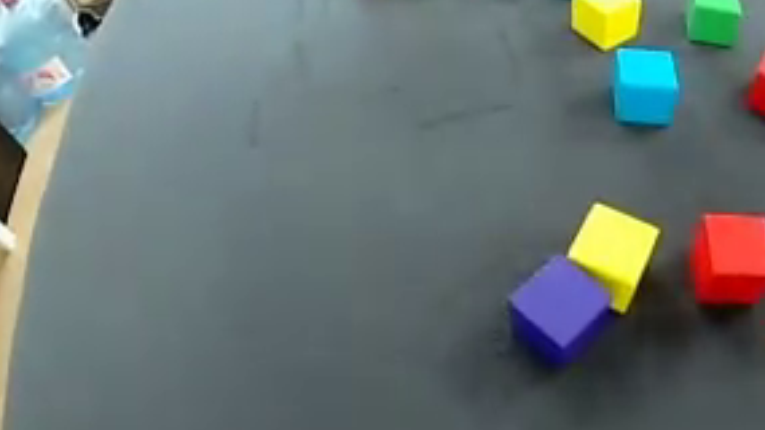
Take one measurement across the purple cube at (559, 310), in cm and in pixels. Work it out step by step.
Real size ~ 3.4 cm
Edge pixels: (528, 279), (589, 340)
Size in pixels = sqrt((589 - 528)**2 + (340 - 279)**2) = 86 px
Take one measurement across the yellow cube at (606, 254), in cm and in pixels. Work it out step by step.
Real size ~ 3.0 cm
Edge pixels: (576, 241), (642, 271)
Size in pixels = sqrt((642 - 576)**2 + (271 - 241)**2) = 72 px
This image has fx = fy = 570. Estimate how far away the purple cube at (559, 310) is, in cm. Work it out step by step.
Depth = focal length * real size / size in pixels = 570 * 3.4 / 86 = 22.5 cm
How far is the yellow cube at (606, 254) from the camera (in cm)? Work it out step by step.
Depth = focal length * real size / size in pixels = 570 * 3.0 / 72 = 23.8 cm
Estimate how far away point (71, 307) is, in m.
0.283
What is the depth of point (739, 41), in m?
0.316
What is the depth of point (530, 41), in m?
0.329
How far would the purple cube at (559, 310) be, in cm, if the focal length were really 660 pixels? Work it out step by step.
Depth = focal length * real size / size in pixels = 660 * 3.4 / 86 = 26.1 cm
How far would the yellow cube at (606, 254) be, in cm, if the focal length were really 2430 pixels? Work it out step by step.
Depth = focal length * real size / size in pixels = 2430 * 3.0 / 72 = 101.2 cm
